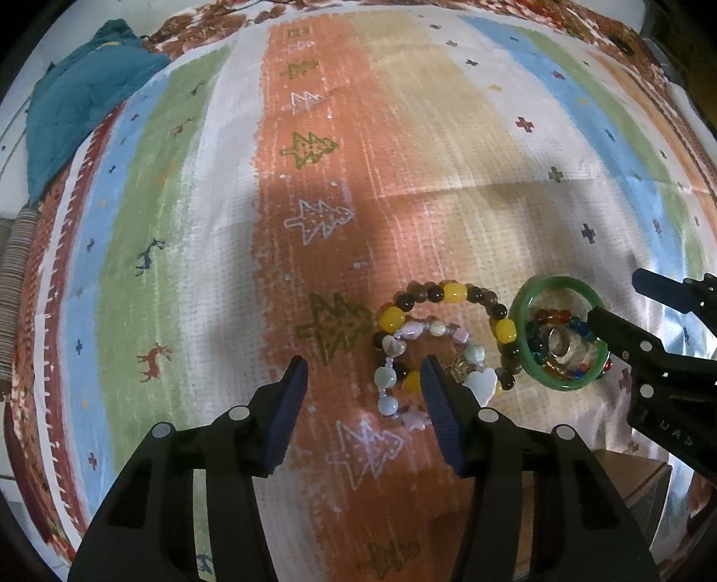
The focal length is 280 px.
farther from camera: the striped cloth at 215,278 or point 358,412?

the striped cloth at 215,278

farther from camera: point 377,158 or point 252,301?

point 377,158

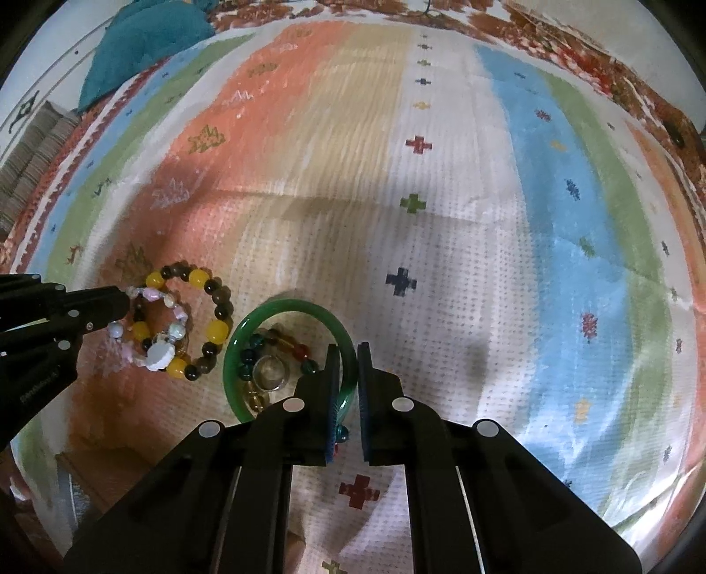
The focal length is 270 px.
farther from camera: point 328,438 or point 245,164?

point 245,164

farther from camera: point 336,101 or point 456,226?

point 336,101

